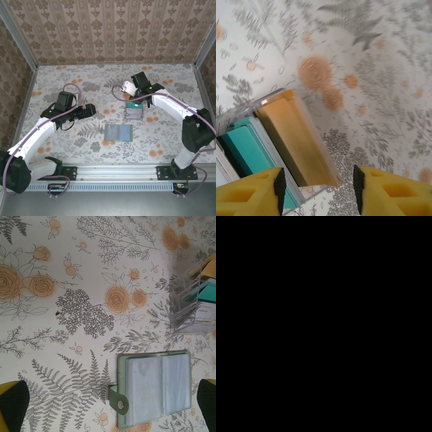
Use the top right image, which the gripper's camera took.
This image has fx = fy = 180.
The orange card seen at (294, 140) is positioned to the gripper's left.
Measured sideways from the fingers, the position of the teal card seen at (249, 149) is 56 millimetres to the left.
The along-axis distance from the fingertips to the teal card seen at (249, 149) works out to 46 millimetres.
